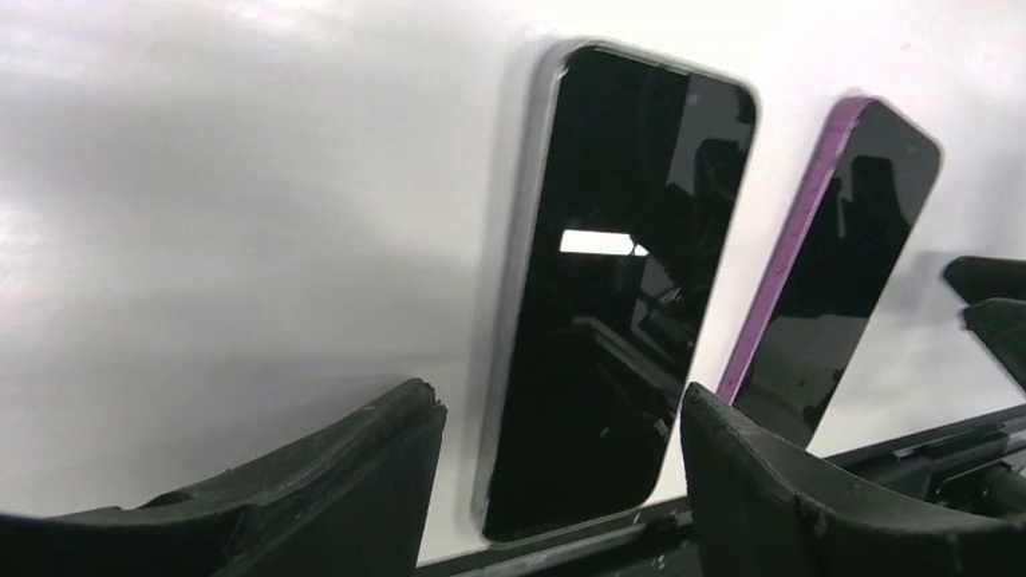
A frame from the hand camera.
Q1. Suppose the picture is mirrored top-to-bottom. Is the purple-edged phone at column 837, row 267 then to the right or left of the silver-edged phone at column 616, row 287? Format: JSON
A1. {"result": "right"}

Q2. If the goal is to get the purple-edged phone at column 837, row 267 farther from the photo's vertical midline, should I tap its left or right side? Format: JSON
A2. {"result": "left"}

